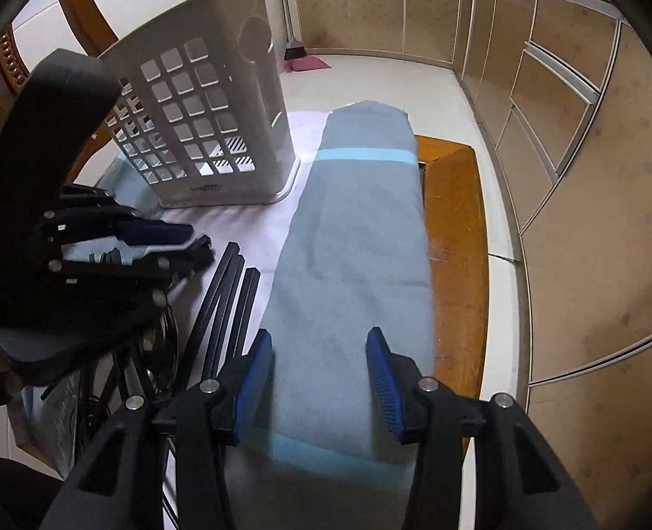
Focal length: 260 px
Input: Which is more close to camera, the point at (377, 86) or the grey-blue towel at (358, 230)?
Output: the grey-blue towel at (358, 230)
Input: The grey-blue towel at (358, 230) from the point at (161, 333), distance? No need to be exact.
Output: 14 cm
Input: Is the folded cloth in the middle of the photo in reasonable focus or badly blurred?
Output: In reasonable focus
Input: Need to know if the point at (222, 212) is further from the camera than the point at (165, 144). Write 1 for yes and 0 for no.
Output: 1
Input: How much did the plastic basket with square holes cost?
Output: Can't tell from the photo
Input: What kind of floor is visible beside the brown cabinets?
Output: The floor is pale, with large smooth tiles.
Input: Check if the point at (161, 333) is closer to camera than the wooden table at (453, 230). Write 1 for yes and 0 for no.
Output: 1
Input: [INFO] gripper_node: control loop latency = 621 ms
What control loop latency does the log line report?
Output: 621 ms
